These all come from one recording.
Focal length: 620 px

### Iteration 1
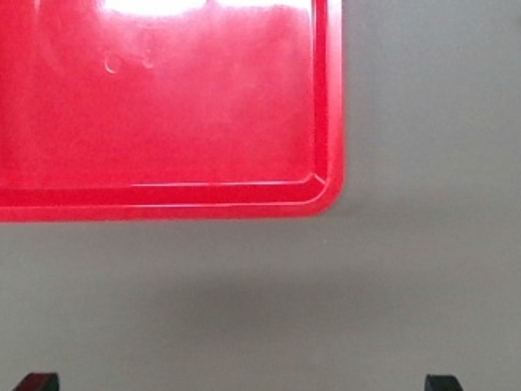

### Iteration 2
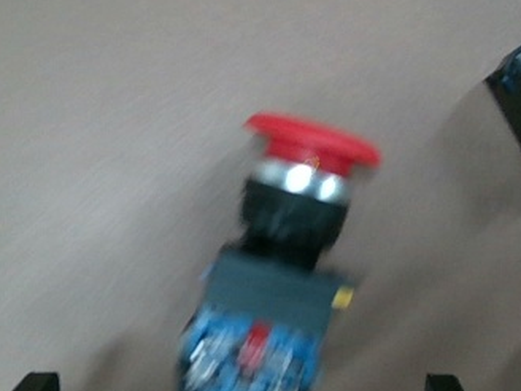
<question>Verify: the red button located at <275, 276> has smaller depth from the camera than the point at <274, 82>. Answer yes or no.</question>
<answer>yes</answer>
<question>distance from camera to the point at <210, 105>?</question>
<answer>18.9 cm</answer>
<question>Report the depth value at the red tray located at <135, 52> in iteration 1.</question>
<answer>52.5 cm</answer>
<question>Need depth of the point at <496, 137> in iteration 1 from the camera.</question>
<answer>53.6 cm</answer>
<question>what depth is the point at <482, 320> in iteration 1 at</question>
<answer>56.8 cm</answer>
